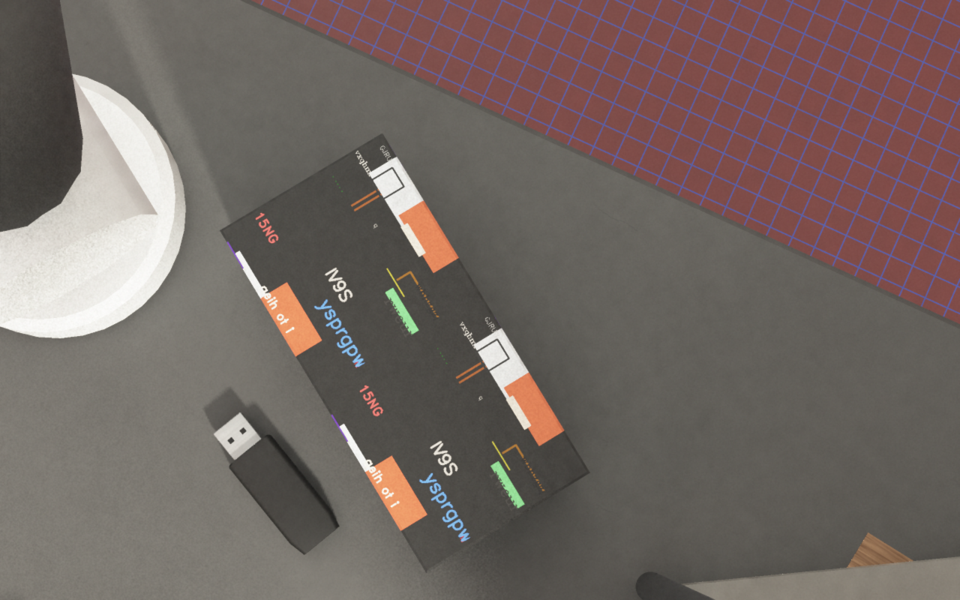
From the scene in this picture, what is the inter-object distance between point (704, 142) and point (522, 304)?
0.866 meters

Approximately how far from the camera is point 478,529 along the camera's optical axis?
61.7cm

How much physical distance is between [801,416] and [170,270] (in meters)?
0.226

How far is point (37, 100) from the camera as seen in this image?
18.58 inches

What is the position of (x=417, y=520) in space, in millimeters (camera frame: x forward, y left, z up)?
(617, 19, -68)

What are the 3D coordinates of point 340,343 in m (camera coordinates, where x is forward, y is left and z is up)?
(0.622, 0.043, -0.013)

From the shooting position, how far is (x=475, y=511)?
618mm

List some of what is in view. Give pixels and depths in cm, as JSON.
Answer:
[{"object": "plug", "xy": [277, 484], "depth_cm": 68.8}]

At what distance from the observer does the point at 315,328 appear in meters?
0.622

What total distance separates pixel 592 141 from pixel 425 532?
0.953 metres

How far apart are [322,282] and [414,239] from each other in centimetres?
3.2

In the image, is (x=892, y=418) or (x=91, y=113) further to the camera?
(x=892, y=418)

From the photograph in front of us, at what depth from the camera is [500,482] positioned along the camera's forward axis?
619 mm

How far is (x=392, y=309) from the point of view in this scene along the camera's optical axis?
623 mm

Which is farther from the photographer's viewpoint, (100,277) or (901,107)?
(901,107)

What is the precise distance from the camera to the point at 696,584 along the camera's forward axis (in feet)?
2.252

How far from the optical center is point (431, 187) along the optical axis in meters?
0.707

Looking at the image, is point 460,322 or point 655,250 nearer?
point 460,322
